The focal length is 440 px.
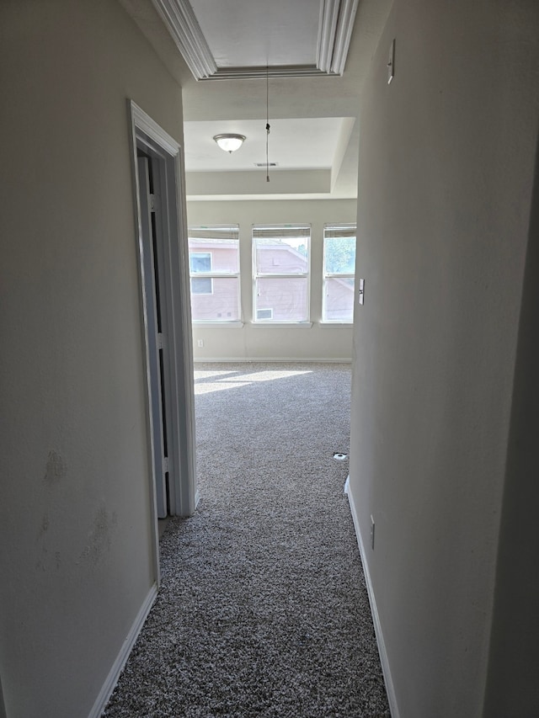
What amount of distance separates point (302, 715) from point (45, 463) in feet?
4.04

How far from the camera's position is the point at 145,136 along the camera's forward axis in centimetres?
202

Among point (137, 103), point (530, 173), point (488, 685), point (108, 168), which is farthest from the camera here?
point (137, 103)

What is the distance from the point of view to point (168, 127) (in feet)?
7.34

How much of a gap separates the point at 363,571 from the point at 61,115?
2.29 meters

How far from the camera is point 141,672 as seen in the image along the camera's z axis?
1.67 metres

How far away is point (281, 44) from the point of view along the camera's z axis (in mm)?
2010

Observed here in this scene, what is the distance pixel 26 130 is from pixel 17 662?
1.29 m

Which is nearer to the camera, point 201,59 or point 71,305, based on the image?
point 71,305

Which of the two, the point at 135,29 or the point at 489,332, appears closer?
the point at 489,332

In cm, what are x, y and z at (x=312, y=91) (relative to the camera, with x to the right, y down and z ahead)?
(25, -155, 253)

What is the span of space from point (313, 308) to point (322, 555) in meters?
5.05

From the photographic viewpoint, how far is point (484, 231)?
0.79 m

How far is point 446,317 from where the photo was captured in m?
1.00

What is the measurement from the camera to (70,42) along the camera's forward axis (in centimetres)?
128

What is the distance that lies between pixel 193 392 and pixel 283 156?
3527 mm

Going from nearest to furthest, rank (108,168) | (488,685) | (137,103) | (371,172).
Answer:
(488,685)
(108,168)
(137,103)
(371,172)

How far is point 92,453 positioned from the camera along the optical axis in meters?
1.45

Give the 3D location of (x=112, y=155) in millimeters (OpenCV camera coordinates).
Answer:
(-570, -740, 1589)

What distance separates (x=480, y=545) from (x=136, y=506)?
1483 millimetres

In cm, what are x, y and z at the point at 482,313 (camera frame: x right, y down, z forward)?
(39, -8, 79)

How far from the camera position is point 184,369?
265 centimetres

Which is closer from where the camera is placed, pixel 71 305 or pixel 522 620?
pixel 522 620
